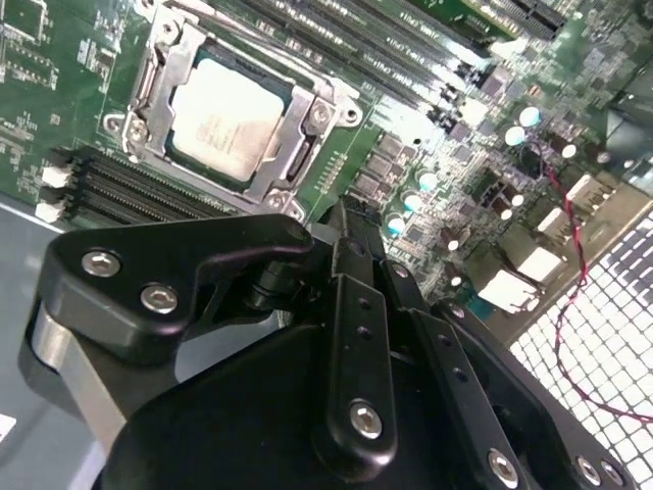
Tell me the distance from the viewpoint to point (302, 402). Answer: About 6.9 centimeters
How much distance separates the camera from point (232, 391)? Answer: About 6.5 centimeters
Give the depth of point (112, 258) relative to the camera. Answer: About 7.1 centimeters
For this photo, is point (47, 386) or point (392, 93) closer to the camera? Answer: Point (47, 386)
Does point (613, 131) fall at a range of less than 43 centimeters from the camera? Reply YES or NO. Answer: YES
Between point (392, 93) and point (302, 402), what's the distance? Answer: About 14.2 centimeters
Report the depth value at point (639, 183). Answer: About 16.3 centimeters
